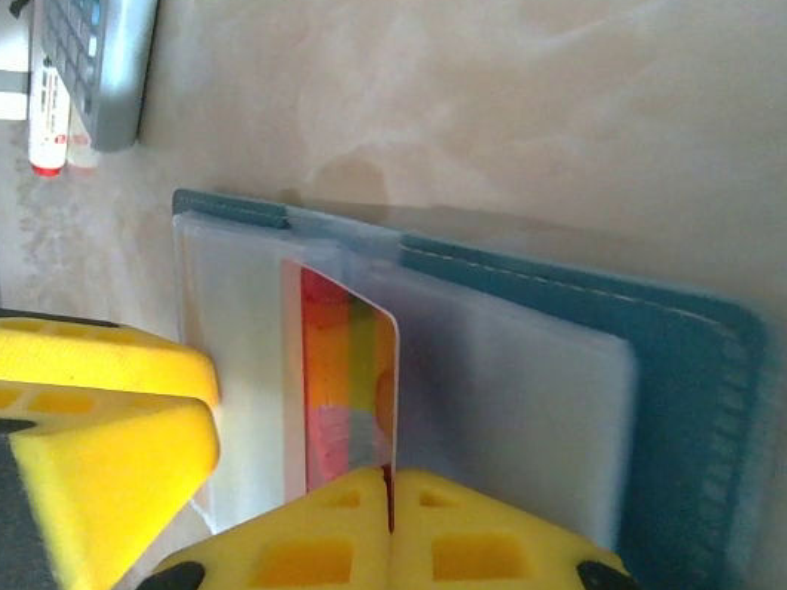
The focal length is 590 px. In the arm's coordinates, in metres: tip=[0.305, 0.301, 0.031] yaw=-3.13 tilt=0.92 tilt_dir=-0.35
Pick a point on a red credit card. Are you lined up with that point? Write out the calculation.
Red credit card: pixel (352, 363)
Spot straight below the gripper: (447, 474)
Offset right in the image ≈ -0.024 m
Offset up in the image ≈ 0.015 m
Image right, in the arm's axes = (cos(yaw), sin(yaw)) = (cos(-3.13), sin(-3.13)) = (-1.000, -0.012)
Image up, in the arm's axes = (-sin(yaw), cos(yaw)) = (0.012, -1.000)
Move = offset right × image right + offset up × image up = -0.024 × (-1.000, -0.012) + 0.015 × (0.012, -1.000) = (0.024, -0.015) m
New position = tip + move = (0.305, 0.301) + (0.024, -0.015) = (0.329, 0.286) m
Distance to move = √(0.024² + (-0.015)²) = 0.028 m
Lined up (within 0.02 m)? 0.028 ≥ 0.02, so no
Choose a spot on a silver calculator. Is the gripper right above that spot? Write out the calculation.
Silver calculator: pixel (103, 8)
Spot straight below the gripper: (447, 474)
Offset right in the image ≈ -0.133 m
Offset up in the image ≈ 0.104 m
Image right, in the arm's axes = (cos(yaw), sin(yaw)) = (cos(-3.13), sin(-3.13)) = (-1.000, -0.012)
Image up, in the arm's axes = (-sin(yaw), cos(yaw)) = (0.012, -1.000)
Move = offset right × image right + offset up × image up = -0.133 × (-1.000, -0.012) + 0.104 × (0.012, -1.000) = (0.134, -0.102) m
New position = tip + move = (0.305, 0.301) + (0.134, -0.102) = (0.439, 0.199) m
Distance to move = √(0.134² + (-0.102)²) = 0.168 m
Lined up (within 0.02 m)? 0.168 ≥ 0.02, so no
